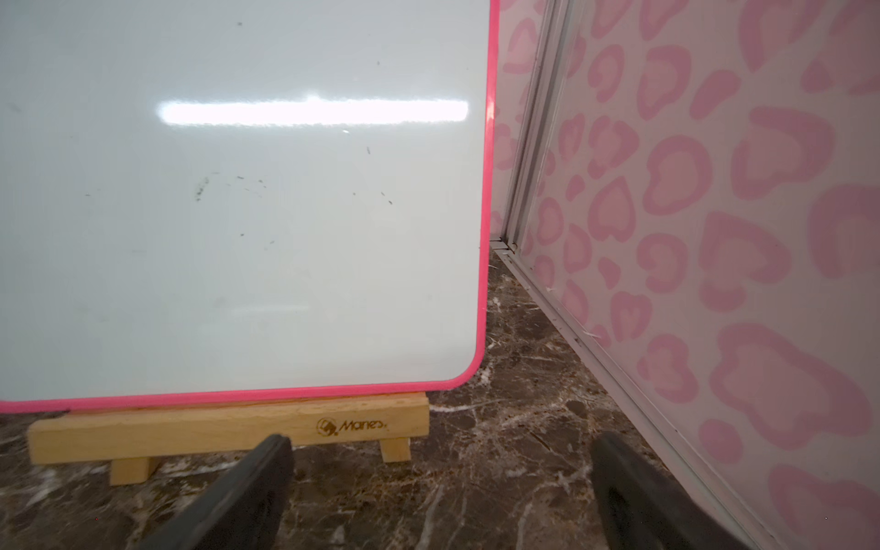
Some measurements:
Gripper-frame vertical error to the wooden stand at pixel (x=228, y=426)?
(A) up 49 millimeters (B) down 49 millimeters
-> B
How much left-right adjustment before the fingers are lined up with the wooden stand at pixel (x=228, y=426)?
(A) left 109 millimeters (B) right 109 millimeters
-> A
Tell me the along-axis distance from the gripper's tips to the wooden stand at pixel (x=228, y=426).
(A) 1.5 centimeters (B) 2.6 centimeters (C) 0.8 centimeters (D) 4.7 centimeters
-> D
